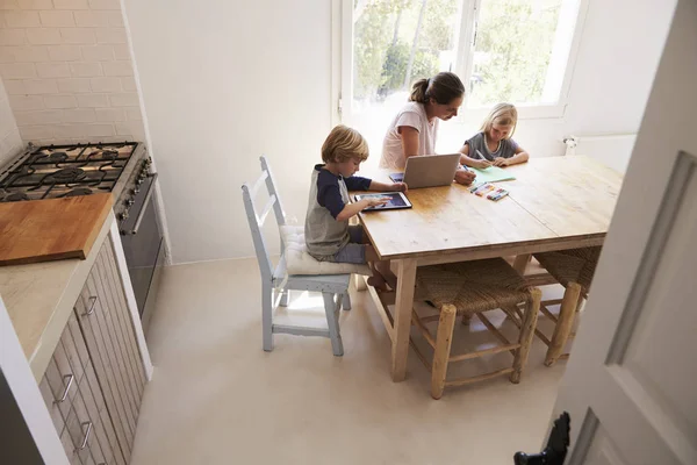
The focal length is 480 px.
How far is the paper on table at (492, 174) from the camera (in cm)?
268.8
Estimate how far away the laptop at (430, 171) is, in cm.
245.9
